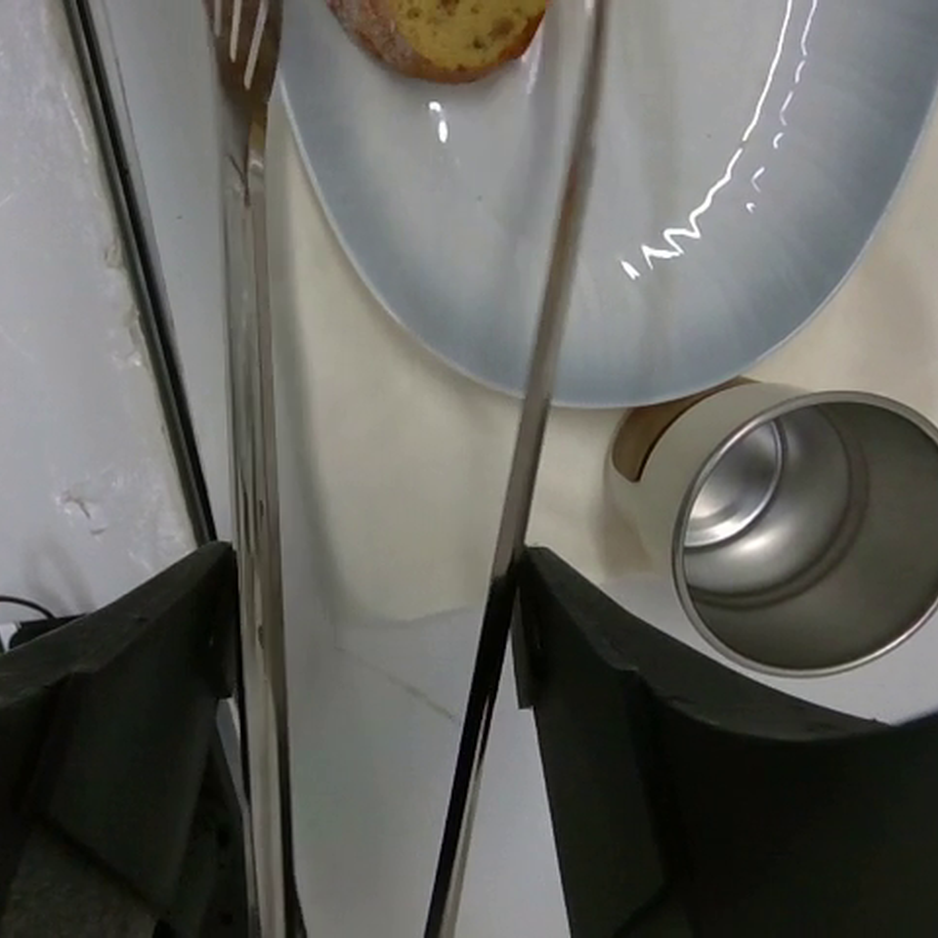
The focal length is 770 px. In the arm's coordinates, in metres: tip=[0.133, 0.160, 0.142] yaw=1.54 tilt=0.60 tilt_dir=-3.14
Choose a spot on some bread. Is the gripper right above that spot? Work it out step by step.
Bread: at (438, 40)
Where the gripper would land: (400, 423)
Gap right in the image ≈ 0.011 m
Gap up in the image ≈ 0.115 m
Image right, in the arm's axes = (cos(yaw), sin(yaw)) = (cos(1.54), sin(1.54)) = (0.031, 1.000)
Image up, in the arm's axes = (-sin(yaw), cos(yaw)) = (-1.000, 0.031)
Move = gap right × image right + gap up × image up = 0.011 × (0.031, 1.000) + 0.115 × (-1.000, 0.031) = (-0.115, 0.015) m
New position = tip + move = (0.133, 0.160) + (-0.115, 0.015) = (0.018, 0.175) m
Length of the move = √((-0.115)² + 0.015²) = 0.116 m
Lined up (within 0.02 m)? 0.116 ≥ 0.02, so no
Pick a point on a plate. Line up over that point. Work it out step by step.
Plate: at (761, 126)
Where the gripper would land: (400, 423)
Gap right in the image ≈ 0.110 m
Gap up in the image ≈ 0.094 m
Image right, in the arm's axes = (cos(yaw), sin(yaw)) = (cos(1.54), sin(1.54)) = (0.031, 1.000)
Image up, in the arm's axes = (-sin(yaw), cos(yaw)) = (-1.000, 0.031)
Move = gap right × image right + gap up × image up = 0.110 × (0.031, 1.000) + 0.094 × (-1.000, 0.031) = (-0.091, 0.113) m
New position = tip + move = (0.133, 0.160) + (-0.091, 0.113) = (0.042, 0.273) m
Length of the move = √((-0.091)² + 0.113²) = 0.145 m
Already lined up (within 0.02 m)? 0.145 ≥ 0.02, so no
